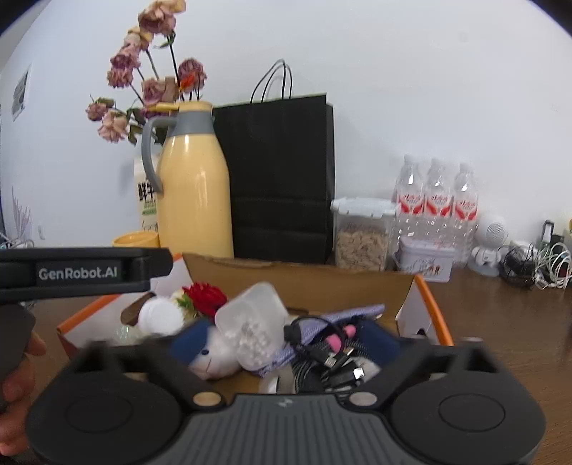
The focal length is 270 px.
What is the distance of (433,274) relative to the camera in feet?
1.450

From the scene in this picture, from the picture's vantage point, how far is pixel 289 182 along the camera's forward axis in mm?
493

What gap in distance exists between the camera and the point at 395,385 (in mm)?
61

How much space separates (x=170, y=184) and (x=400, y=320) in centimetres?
39.8

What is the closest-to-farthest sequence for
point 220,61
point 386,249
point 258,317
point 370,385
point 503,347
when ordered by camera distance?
1. point 370,385
2. point 258,317
3. point 503,347
4. point 386,249
5. point 220,61

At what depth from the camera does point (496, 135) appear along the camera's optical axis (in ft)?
1.369

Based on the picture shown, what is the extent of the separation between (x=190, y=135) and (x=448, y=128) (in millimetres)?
527

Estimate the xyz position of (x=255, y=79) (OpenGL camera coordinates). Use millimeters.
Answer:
(-76, 437, -542)

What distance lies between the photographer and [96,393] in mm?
48

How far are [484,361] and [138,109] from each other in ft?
2.398

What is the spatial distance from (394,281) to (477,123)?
460mm

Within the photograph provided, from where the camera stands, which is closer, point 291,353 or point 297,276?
point 291,353

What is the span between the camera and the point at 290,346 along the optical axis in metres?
0.201

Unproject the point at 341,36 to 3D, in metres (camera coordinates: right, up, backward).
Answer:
(0.130, 0.516, -0.448)

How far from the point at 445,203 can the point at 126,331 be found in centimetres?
56.9

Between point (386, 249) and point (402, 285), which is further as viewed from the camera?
point (386, 249)

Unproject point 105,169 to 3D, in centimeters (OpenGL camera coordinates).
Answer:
(-66.0, 32.7, -77.2)

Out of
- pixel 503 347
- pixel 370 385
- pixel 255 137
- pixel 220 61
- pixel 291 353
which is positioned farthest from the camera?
pixel 220 61

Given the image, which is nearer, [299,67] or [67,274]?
[67,274]

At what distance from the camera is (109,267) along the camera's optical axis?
0.090 metres

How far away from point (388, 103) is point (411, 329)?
0.479m

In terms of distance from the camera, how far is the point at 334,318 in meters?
0.227

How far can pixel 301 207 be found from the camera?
499 mm
